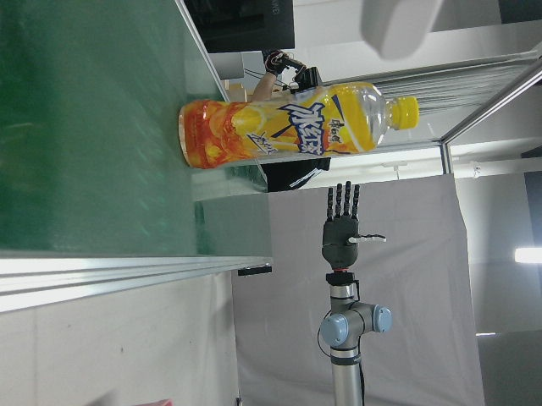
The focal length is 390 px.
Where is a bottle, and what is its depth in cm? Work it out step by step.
Pixel: (345, 118)
Edge pixels: (180, 138), (418, 110)
Apparent span = √((418 − 180)² + (138 − 110)²) = 240 px
Real span ≈ 21.0 cm
Distance = focal length × real span / apparent span = 390 × 21.0 / 240 = 34.1 cm
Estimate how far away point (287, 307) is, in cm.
153.9
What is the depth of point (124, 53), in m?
0.250
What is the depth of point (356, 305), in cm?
113.4
